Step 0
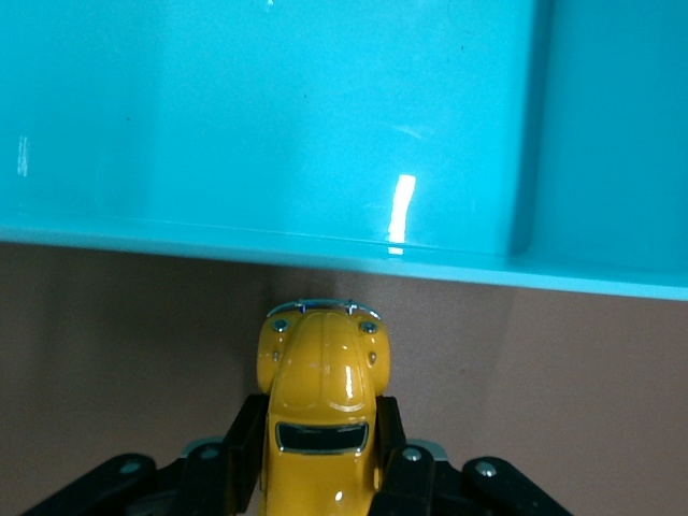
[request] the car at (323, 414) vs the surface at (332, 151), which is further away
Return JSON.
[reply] {"value": "surface at (332, 151)"}
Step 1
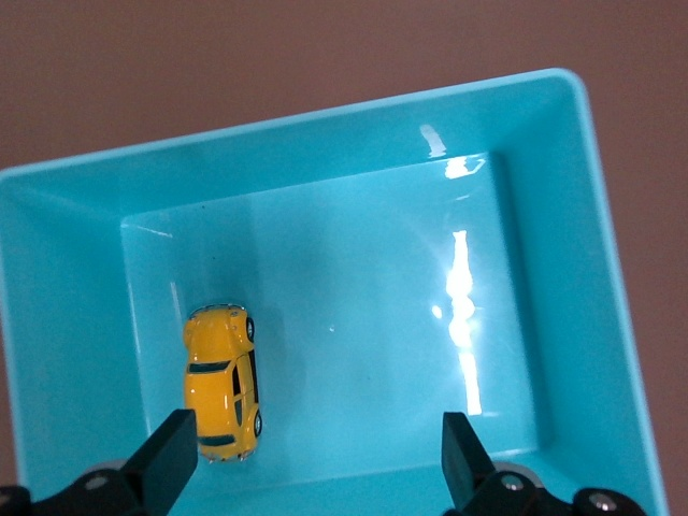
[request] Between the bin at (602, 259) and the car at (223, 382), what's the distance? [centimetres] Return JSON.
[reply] {"value_cm": 23.7}
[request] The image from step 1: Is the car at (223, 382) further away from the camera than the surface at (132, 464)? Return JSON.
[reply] {"value": true}
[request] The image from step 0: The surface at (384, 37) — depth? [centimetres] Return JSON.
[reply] {"value_cm": 20.7}
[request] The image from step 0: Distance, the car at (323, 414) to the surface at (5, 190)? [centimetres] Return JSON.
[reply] {"value_cm": 17.7}
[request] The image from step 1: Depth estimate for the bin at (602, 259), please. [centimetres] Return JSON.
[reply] {"value_cm": 21.5}
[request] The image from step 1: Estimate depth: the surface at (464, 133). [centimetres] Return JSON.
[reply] {"value_cm": 26.3}
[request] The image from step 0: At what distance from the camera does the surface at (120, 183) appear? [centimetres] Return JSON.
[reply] {"value_cm": 19.3}
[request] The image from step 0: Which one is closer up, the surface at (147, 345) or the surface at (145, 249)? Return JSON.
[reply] {"value": "surface at (145, 249)"}
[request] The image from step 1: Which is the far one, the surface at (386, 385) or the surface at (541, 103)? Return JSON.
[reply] {"value": "surface at (386, 385)"}
